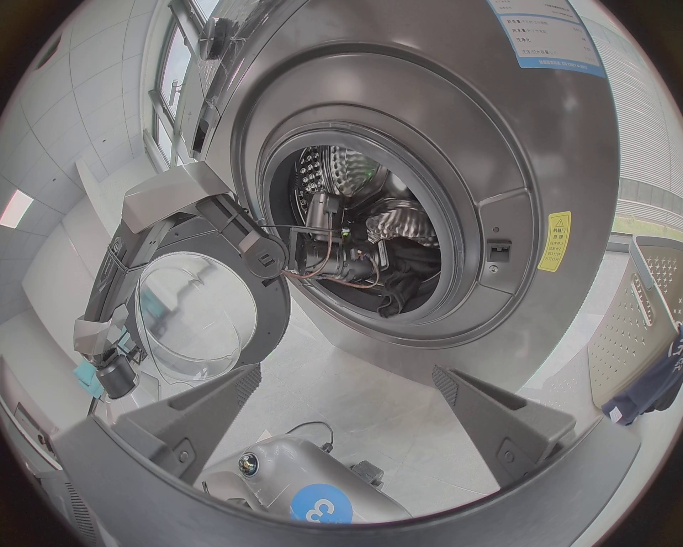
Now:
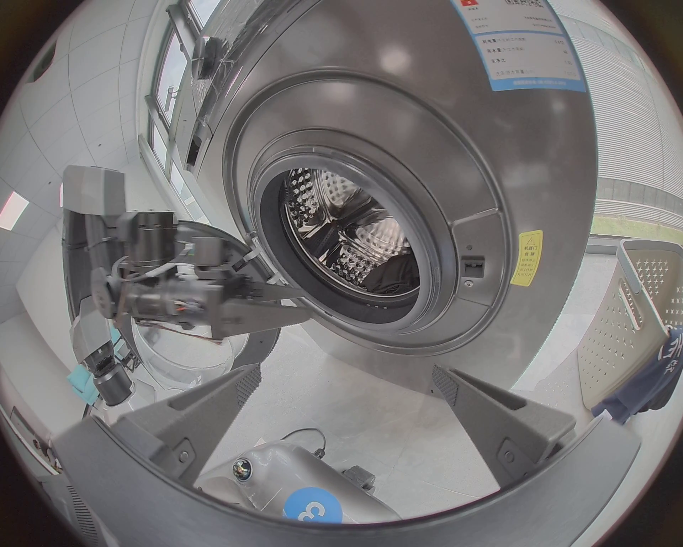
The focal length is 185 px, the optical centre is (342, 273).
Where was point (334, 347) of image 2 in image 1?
[341, 340]
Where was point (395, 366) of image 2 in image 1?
[406, 360]
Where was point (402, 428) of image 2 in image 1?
[411, 423]
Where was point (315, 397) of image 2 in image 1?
[323, 390]
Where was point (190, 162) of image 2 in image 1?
[196, 149]
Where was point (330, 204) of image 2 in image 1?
[339, 194]
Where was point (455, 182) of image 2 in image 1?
[483, 159]
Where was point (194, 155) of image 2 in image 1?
[200, 141]
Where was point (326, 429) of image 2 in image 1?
[333, 423]
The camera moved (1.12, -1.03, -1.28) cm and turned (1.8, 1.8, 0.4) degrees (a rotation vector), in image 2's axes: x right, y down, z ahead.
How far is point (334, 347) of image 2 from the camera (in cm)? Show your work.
In image 1: (341, 340)
Lens distortion: small
With the camera's turn undone = (341, 340) rotated by (-1.8, -1.8, -0.4) degrees = (336, 347)
Disparity in x = 336 - 334 = 2 px, too small to triangulate
Depth by eye ≈ 55.8 cm
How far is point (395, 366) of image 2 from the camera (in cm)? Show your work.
In image 1: (406, 360)
Lens distortion: too large to triangulate
Depth by eye ≈ 39.6 cm
